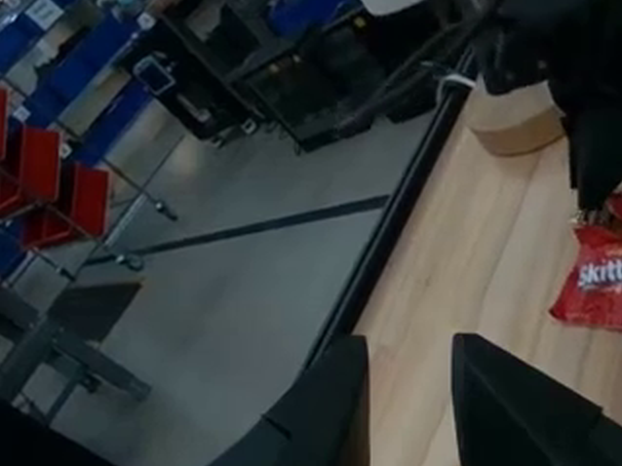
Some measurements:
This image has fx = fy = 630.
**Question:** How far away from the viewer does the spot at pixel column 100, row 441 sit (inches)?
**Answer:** 108.3 in

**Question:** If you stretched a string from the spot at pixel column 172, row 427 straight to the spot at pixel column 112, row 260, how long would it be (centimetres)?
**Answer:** 226.6 cm

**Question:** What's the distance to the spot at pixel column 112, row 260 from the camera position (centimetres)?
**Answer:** 444.8 cm

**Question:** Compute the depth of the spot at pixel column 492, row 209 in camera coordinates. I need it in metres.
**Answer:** 0.543 m

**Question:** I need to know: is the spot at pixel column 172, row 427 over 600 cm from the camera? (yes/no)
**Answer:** no

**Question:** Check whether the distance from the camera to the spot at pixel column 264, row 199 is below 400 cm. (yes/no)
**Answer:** yes

